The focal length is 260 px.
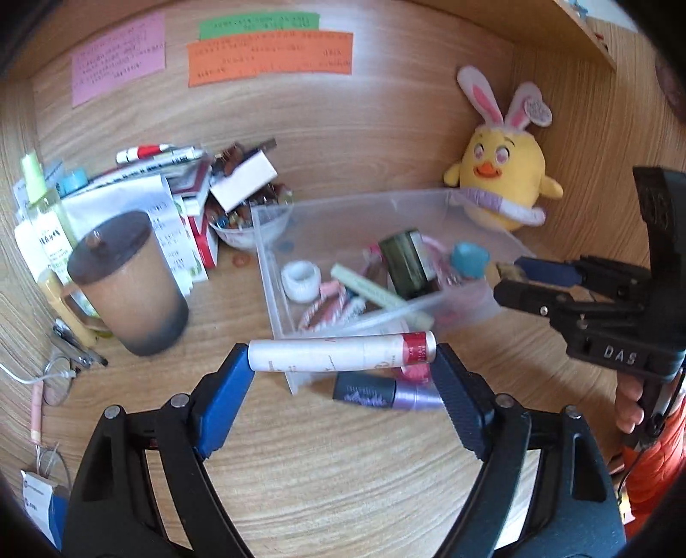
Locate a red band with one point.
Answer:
[414,349]

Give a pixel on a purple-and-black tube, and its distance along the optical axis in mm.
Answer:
[386,395], 172 mm

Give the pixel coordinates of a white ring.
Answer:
[302,281]

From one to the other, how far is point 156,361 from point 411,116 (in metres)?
0.459

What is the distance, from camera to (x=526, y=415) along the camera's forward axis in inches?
2.24

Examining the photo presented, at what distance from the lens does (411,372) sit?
0.201 metres

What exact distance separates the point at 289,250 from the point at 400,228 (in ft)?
0.467

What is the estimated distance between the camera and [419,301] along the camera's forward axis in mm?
172

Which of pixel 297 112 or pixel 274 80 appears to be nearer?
pixel 274 80

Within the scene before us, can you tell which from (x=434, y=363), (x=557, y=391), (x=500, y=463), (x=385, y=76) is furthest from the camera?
(x=385, y=76)

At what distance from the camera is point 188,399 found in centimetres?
6.9

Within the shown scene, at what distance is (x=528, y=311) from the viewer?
0.431 ft

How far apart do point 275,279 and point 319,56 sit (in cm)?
28.6

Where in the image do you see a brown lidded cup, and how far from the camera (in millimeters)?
(129,283), 151 millimeters

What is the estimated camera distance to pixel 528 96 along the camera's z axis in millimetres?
279

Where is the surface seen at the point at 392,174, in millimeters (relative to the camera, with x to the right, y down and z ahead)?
(82, -169, 406)

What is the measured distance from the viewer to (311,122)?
1.015ft

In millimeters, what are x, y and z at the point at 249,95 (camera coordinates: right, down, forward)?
(-116, -227, 256)

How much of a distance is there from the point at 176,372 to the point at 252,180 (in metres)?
0.212

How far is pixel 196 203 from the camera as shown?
0.742 feet

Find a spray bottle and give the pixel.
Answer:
(41, 202)

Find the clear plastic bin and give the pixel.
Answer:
[275,301]
